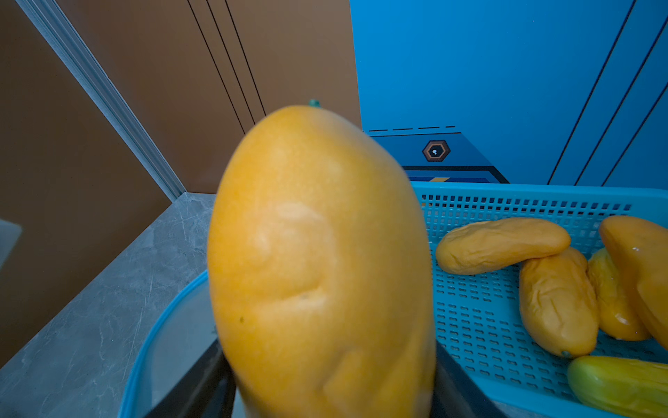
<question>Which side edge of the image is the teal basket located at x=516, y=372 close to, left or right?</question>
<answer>right</answer>
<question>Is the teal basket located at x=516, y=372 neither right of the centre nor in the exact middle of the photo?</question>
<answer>no</answer>
